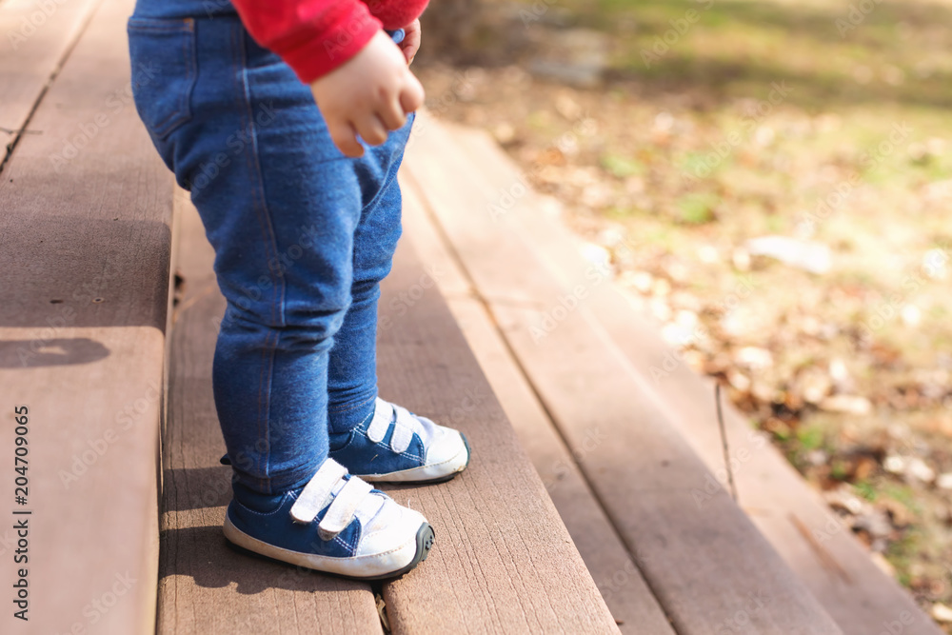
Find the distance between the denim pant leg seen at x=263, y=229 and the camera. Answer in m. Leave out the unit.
0.697
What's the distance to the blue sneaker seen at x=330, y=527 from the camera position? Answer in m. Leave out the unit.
0.775
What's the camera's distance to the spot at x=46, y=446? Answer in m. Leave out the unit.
0.640
